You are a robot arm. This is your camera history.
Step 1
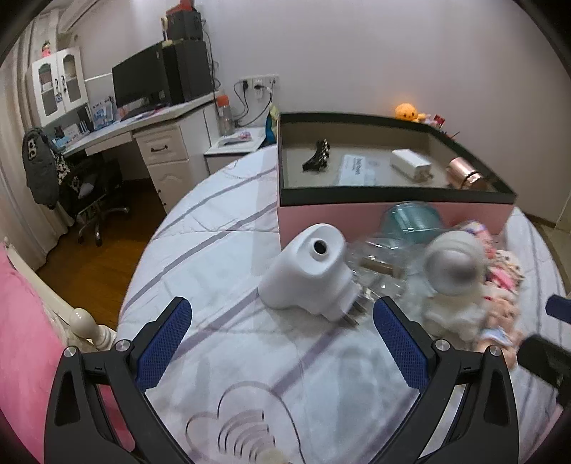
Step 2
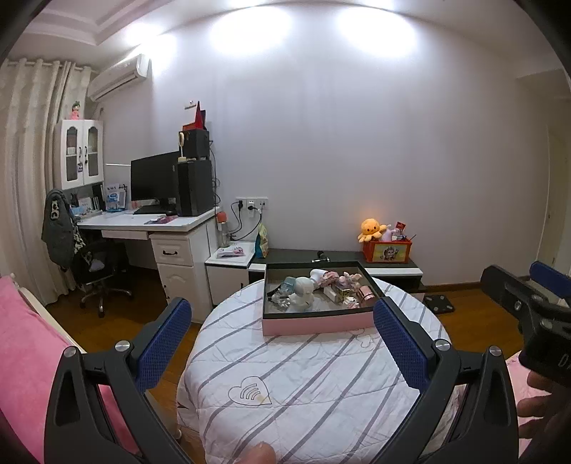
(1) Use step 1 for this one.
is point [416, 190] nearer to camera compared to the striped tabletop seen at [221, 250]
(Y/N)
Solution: Y
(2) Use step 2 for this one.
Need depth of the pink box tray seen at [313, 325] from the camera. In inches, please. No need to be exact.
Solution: Close to 17 inches.
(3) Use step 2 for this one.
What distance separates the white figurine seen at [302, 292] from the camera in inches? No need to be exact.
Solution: I'd say 17 inches.
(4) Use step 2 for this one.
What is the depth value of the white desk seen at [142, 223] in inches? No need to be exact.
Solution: It's about 50 inches away.
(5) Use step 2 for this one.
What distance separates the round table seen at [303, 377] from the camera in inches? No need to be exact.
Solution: Roughly 13 inches.
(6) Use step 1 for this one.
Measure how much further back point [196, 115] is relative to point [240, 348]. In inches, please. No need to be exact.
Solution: Point [196, 115] is 33 inches farther back.
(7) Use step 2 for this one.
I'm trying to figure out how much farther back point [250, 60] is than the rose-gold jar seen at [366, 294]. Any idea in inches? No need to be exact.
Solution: Approximately 32 inches.
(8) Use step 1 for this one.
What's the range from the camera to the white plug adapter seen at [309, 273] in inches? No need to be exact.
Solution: That's 4 inches.
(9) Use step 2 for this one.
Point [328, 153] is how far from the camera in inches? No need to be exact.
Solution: 58 inches or so.
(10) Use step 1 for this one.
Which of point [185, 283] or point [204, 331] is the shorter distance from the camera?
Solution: point [204, 331]
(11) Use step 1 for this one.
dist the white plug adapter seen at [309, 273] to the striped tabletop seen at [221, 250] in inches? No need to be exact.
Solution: Close to 4 inches.
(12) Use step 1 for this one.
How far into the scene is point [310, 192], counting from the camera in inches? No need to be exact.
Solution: 6 inches.
